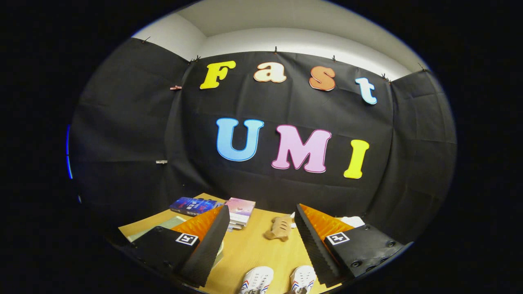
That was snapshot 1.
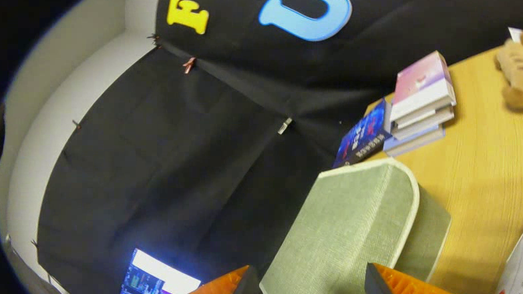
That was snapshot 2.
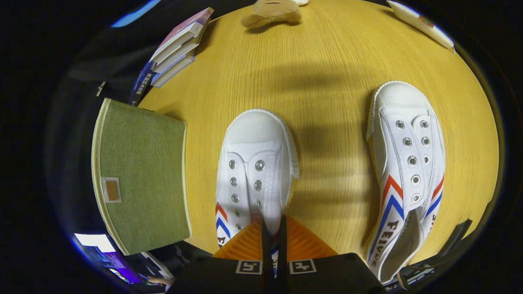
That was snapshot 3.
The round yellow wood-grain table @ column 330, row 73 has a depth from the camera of 174mm.
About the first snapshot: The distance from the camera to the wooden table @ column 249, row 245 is 449mm.
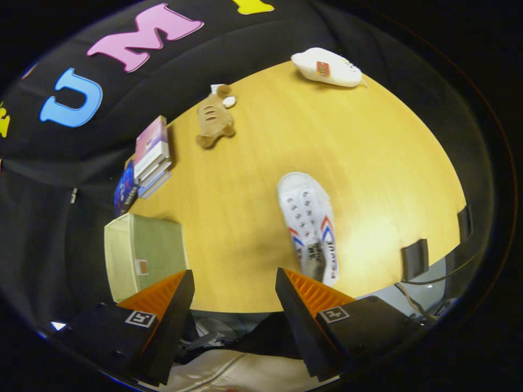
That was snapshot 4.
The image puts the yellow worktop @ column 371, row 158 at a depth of 296mm.
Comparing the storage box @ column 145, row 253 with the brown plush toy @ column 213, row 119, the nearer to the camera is the storage box.
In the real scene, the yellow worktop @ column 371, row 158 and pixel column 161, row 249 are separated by 506mm, point to point.
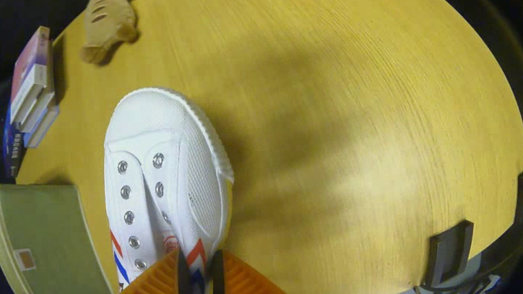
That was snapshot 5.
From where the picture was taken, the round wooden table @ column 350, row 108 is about 166mm away.
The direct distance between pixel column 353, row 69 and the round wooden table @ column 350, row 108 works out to 35mm.
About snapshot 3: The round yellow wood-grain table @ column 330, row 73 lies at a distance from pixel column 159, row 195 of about 334mm.
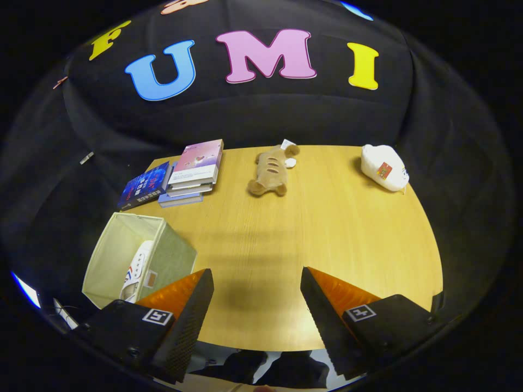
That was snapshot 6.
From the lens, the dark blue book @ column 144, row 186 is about 584mm away.
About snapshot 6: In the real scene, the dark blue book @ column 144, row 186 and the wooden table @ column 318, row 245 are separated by 642mm, point to point.
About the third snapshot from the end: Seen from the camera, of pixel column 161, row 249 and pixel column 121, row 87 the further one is pixel column 121, row 87.
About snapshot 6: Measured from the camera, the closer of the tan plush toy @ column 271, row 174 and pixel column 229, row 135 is the tan plush toy @ column 271, row 174.
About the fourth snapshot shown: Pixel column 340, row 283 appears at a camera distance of 264mm.
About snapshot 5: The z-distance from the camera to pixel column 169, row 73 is 221mm.
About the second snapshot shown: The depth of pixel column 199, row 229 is 999mm.
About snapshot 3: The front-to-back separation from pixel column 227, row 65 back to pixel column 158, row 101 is 108mm.
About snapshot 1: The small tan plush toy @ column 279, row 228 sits 530mm from the camera.
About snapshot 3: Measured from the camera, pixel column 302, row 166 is 178mm away.
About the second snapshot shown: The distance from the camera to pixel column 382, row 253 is 170mm.
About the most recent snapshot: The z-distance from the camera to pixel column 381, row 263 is 325mm.
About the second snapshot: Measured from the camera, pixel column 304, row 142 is 1215mm away.
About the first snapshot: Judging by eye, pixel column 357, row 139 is 786mm from the camera.
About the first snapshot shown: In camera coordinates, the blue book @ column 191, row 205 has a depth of 634mm.
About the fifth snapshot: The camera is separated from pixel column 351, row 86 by 163mm.
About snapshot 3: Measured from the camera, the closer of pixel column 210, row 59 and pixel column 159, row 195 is pixel column 159, row 195.
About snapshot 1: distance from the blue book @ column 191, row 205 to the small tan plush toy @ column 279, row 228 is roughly 504mm
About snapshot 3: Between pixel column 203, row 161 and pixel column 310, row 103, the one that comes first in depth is pixel column 310, row 103.
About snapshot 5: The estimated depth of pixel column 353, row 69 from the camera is 161mm.
